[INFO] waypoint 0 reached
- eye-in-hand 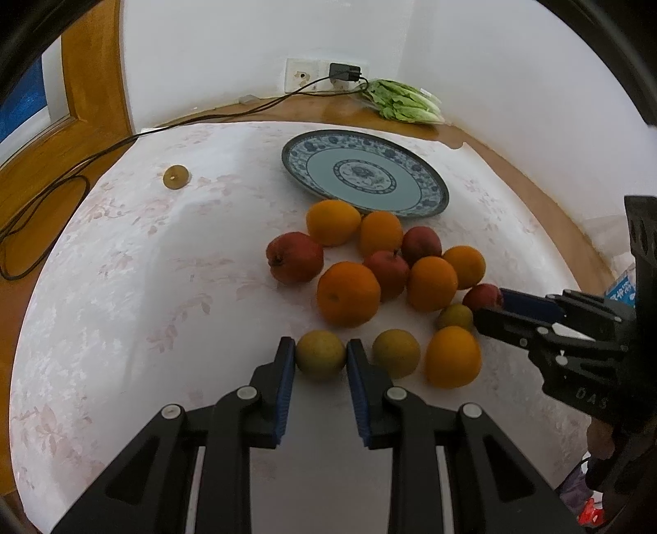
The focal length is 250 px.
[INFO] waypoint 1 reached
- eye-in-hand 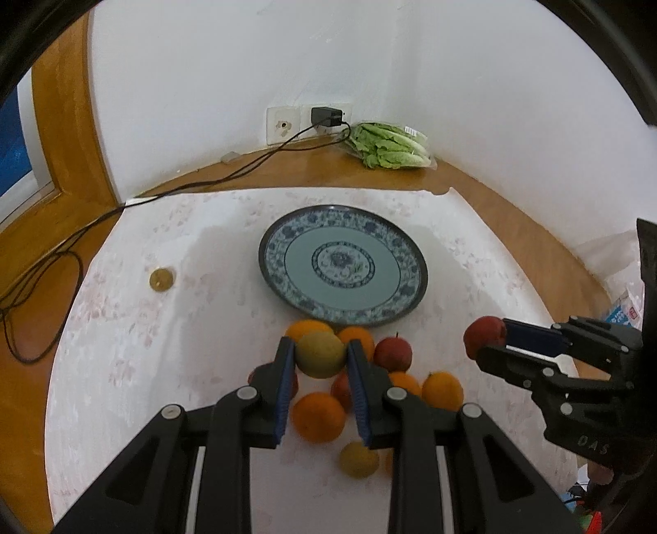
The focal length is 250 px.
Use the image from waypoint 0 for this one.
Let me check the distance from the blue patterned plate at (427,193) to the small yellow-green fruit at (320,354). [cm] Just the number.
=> 21.1
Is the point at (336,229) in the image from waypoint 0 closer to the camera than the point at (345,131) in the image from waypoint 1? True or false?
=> True.
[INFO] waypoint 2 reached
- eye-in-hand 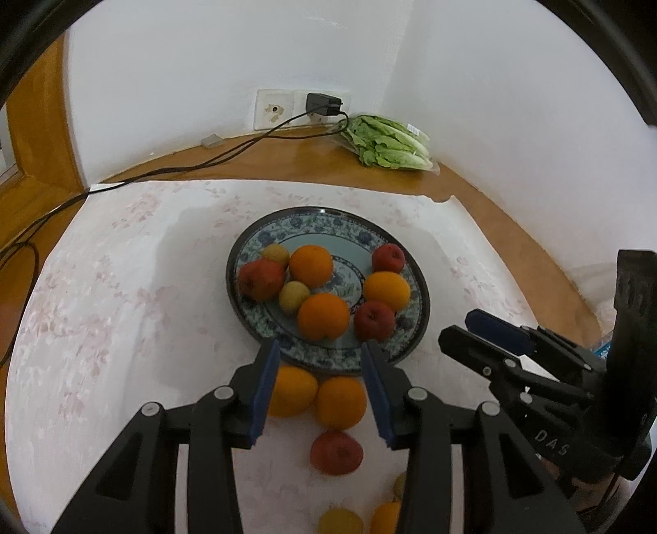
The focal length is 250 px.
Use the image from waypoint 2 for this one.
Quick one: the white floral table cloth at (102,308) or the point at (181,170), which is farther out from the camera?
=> point at (181,170)
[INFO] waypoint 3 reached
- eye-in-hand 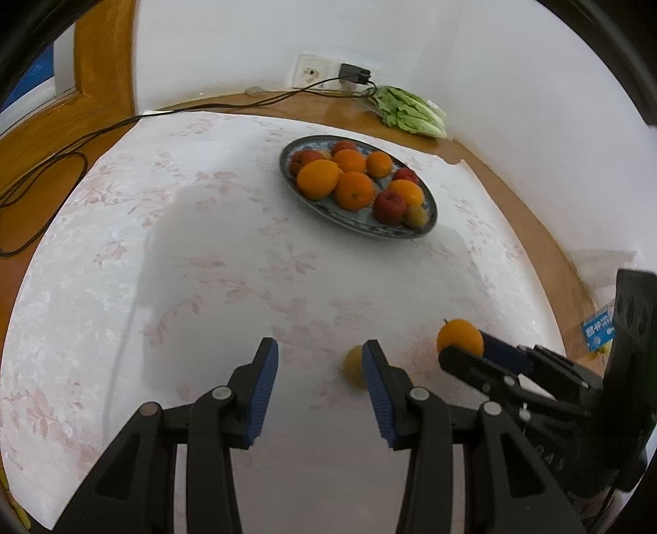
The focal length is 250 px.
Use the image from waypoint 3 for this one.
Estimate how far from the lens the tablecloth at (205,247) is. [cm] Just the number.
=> 17.1
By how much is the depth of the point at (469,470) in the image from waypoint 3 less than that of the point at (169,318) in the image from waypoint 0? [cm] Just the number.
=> 7.7
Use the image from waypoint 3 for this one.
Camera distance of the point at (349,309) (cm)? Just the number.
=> 17.4
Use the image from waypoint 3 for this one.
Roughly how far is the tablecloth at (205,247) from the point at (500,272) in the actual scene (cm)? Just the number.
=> 31.8
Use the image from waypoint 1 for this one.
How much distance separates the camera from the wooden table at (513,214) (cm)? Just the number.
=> 45.6
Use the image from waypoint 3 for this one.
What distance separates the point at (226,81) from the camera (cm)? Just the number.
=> 34.2
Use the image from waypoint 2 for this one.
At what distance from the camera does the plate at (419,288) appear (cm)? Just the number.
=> 22.0
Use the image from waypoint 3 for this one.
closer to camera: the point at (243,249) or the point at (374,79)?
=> point at (243,249)
